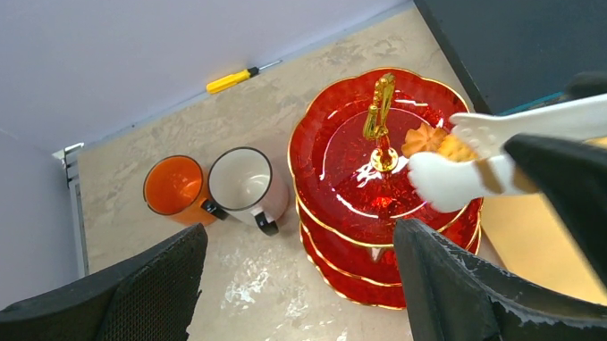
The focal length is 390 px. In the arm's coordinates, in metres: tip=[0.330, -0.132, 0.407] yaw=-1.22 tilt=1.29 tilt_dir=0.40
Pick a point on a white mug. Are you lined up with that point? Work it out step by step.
White mug: pixel (248, 188)
Spot straight below the gripper: (370, 312)
Offset right in the picture ≈ -0.166 m
Offset up in the picture ≈ 0.168 m
Picture right, in the arm's axes = (cos(yaw), sin(yaw)) = (cos(-1.22), sin(-1.22)) = (0.344, -0.939)
Picture up, in the arm's axes = (-sin(yaw), cos(yaw)) = (0.939, 0.344)
Move = offset right * picture right + offset up * picture up = -0.166 * (0.344, -0.939) + 0.168 * (0.939, 0.344) = (0.101, 0.214) m
Target = tip + move = (0.330, -0.132) + (0.101, 0.214) = (0.431, 0.082) m
Length of the move = sqrt(0.101^2 + 0.214^2) = 0.237 m
Lined up (within 0.02 m)? 0.237 >= 0.02, so no
